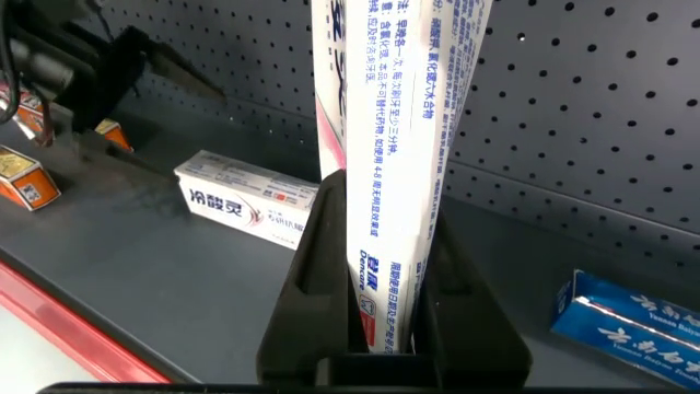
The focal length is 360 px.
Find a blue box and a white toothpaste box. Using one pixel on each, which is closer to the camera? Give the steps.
Blue box: at (633, 317), depth ≈ 28.1 cm
White toothpaste box: at (246, 199), depth ≈ 37.1 cm
Comparison: 28.1 < 37.1
Closer to the camera: blue box
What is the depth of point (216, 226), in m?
0.409
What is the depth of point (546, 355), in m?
0.296
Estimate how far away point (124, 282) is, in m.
0.357
